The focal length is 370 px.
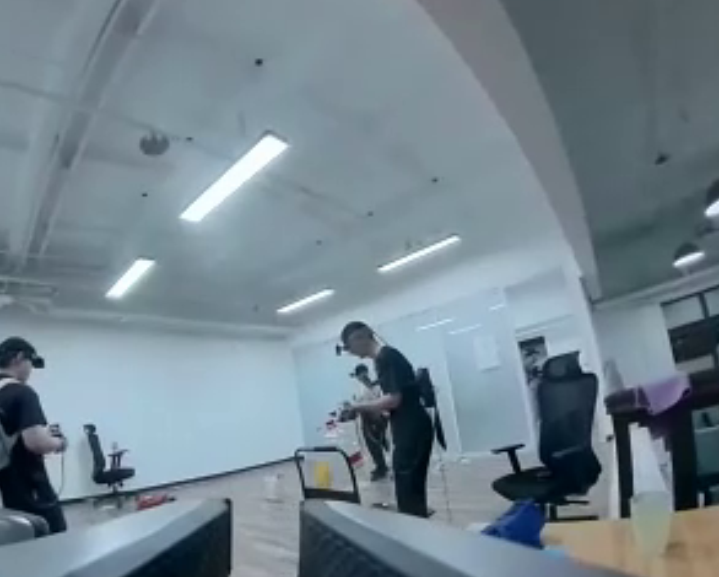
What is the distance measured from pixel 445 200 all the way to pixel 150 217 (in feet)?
13.14

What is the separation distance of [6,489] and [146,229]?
12.225 feet

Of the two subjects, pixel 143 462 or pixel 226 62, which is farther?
pixel 143 462

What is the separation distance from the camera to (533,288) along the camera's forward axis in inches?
212.43

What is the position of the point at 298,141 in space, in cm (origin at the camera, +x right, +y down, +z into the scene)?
(-56.8, -149.3, 358.1)

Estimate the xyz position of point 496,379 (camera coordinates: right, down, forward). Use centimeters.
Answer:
(200.8, 126.4, 529.3)

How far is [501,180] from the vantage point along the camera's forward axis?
16.495 ft

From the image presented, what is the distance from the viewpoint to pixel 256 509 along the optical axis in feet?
11.83

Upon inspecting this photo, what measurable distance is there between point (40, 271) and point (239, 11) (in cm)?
419.1

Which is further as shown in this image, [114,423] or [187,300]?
[187,300]

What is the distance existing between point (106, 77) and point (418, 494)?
350.4 centimetres

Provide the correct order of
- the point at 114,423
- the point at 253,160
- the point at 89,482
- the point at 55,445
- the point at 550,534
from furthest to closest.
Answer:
the point at 114,423, the point at 89,482, the point at 253,160, the point at 55,445, the point at 550,534

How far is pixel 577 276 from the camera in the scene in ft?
15.91

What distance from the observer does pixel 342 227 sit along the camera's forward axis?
5.51 metres

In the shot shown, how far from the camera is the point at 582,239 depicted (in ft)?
11.09

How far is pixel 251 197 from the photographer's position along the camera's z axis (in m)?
4.20

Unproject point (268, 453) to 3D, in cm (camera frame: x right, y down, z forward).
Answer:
(-158.4, 307.4, 628.1)

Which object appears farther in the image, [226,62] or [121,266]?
[121,266]

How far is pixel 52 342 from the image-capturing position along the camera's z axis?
3.92m

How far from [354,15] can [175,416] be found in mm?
5634

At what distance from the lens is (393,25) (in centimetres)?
261.2

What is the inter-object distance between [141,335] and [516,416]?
5.76 m

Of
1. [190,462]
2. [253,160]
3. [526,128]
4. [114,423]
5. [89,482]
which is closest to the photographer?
[526,128]
